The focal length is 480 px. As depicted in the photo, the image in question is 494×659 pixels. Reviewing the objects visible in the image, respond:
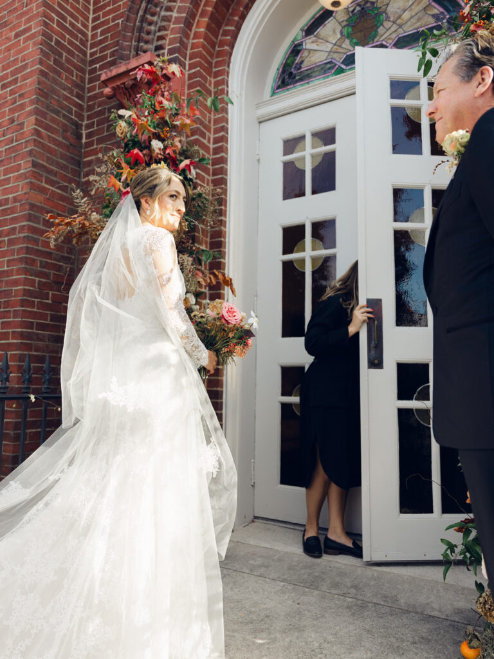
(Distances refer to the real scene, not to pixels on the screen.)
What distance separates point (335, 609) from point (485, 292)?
188cm

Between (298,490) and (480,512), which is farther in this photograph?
(298,490)

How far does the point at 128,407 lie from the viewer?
7.09ft

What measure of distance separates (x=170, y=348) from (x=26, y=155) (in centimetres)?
275

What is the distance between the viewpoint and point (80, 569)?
1.84 m

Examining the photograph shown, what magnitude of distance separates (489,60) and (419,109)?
198 centimetres

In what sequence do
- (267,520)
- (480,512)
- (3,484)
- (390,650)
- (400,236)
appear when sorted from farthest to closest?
1. (267,520)
2. (400,236)
3. (3,484)
4. (390,650)
5. (480,512)

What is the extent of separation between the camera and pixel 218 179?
3955 mm

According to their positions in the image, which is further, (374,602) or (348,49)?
(348,49)

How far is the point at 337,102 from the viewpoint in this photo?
3.96 metres

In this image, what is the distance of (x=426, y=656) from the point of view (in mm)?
2014

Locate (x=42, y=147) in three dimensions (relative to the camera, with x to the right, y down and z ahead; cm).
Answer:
(-176, -157, 410)

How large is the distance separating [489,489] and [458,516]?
2.04 meters

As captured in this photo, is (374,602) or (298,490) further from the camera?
(298,490)

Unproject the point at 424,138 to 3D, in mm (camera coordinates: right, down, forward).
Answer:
(1239, -1334, 3334)

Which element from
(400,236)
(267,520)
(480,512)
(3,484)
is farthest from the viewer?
(267,520)

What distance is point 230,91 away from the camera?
4.12 meters

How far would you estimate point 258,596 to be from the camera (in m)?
2.56

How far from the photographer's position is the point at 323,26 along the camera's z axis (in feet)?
13.8

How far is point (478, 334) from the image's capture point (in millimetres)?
1317

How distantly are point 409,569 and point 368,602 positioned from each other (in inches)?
22.7

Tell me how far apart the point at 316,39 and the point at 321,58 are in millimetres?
204

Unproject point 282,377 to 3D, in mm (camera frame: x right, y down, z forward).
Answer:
(295, 396, 3943)
